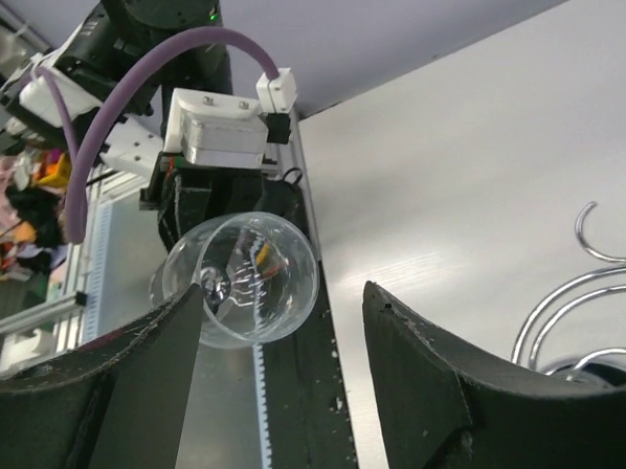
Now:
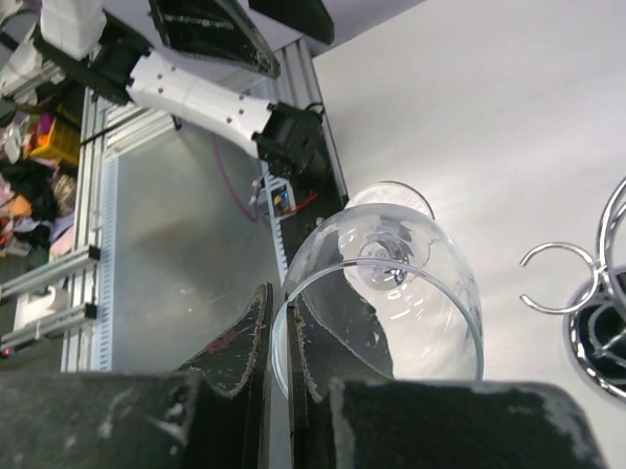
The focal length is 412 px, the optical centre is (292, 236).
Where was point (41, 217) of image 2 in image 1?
[44, 244]
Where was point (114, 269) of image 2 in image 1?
[99, 316]
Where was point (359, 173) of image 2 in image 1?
[334, 239]
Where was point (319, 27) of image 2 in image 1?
moved
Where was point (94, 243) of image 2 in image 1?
[82, 288]
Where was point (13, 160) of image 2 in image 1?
[21, 187]
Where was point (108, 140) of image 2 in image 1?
[104, 186]
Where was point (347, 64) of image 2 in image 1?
[330, 130]
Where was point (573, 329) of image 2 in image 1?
hidden
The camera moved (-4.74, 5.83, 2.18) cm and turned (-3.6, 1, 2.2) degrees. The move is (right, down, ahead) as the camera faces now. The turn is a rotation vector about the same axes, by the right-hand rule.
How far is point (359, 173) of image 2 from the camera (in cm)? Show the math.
Same point in image 1: (334, 239)
Lens distortion: small
Without the rotation = (334, 239) rotated by (3.6, -1, -2.2) degrees = (326, 212)
Parallax in y = 212 - 173 = 39 px
Pixels from centre = 212 - 236 = -24 px
Depth = (focal length × move down - pixels from centre × move ahead) / parallax = (412 × 5.83 - (-24) × 2.18) / 39 = (2401.96 - (-52.32)) / 39 = 2454.28 / 39 = 62.9 cm
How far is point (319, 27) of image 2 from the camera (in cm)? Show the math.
Same point in image 1: it moved, so can't triangulate
Estimated depth ≈ 25.7 cm
